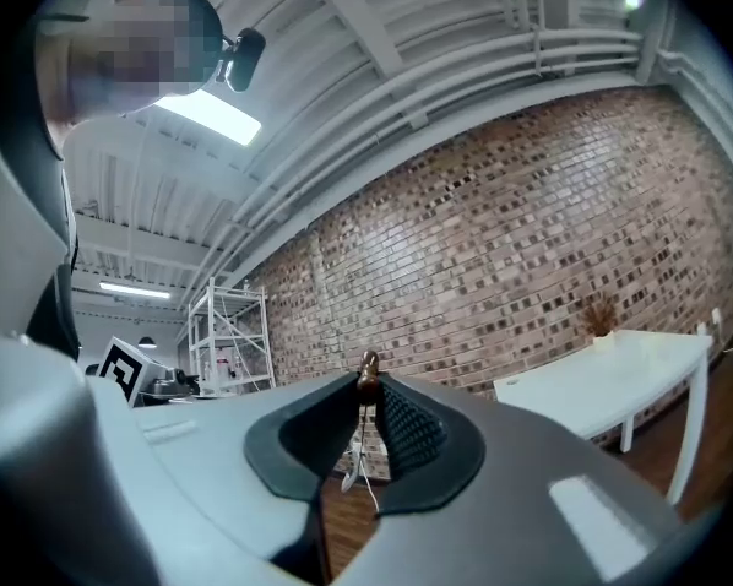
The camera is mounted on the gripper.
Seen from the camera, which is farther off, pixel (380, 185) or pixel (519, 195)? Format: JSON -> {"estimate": "pixel (380, 185)"}
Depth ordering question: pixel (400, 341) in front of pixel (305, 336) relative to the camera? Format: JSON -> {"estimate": true}
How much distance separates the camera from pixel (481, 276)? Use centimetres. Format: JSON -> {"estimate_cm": 92.1}
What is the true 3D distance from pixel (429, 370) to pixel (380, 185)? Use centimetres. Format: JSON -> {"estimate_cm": 136.1}
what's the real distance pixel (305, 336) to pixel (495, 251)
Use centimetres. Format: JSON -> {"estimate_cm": 153.3}
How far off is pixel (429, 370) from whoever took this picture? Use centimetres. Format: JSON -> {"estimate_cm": 101.3}
